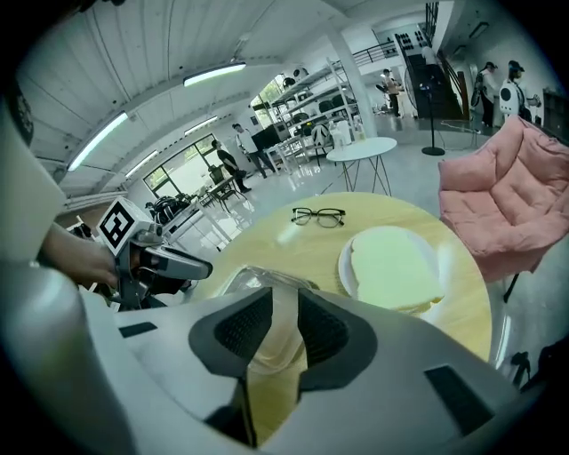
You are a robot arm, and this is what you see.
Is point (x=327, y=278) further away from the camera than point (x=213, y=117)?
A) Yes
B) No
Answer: B
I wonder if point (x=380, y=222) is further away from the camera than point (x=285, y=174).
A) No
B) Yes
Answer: A
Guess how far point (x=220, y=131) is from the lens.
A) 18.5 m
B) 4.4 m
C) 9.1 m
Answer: B
